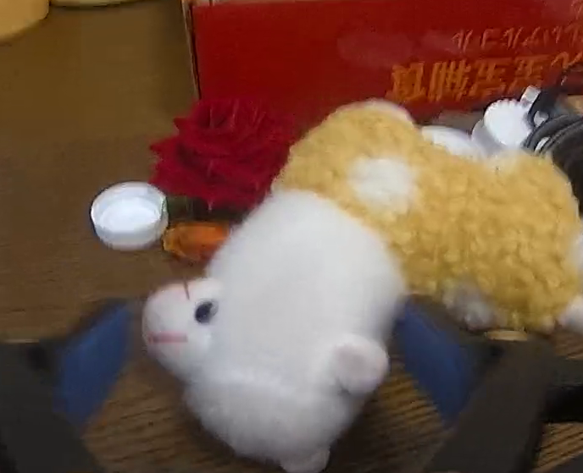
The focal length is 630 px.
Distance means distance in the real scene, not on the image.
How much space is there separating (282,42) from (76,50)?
187mm

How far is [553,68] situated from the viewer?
0.971 feet

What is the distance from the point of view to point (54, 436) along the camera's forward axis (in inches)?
2.91

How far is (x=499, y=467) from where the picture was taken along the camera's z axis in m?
0.068

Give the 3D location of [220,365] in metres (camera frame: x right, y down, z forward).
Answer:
(-0.016, 0.029, 0.140)

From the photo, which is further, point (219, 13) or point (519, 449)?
point (219, 13)

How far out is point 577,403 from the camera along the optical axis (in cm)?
9.1

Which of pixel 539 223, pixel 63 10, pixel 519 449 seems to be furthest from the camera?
pixel 63 10

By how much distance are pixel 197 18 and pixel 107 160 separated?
3.25 inches

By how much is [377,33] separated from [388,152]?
119 millimetres

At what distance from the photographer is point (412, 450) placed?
17.5 centimetres

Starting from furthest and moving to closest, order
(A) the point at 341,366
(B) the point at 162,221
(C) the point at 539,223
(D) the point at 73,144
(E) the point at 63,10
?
(E) the point at 63,10, (D) the point at 73,144, (B) the point at 162,221, (C) the point at 539,223, (A) the point at 341,366

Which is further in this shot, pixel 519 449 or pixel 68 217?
pixel 68 217

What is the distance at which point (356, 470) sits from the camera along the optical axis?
0.171 m

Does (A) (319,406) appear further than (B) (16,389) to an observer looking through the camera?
Yes

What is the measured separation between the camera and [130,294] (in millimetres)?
223

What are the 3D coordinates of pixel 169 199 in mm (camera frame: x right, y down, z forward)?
(-48, -14, 248)

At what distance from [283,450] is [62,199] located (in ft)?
0.563

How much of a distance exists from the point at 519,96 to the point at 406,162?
6.70 inches

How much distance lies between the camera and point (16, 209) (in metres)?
0.261

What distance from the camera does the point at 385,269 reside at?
6.06 inches

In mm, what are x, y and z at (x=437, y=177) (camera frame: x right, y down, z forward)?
(39, -15, 165)

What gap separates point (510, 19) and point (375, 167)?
15.7 cm
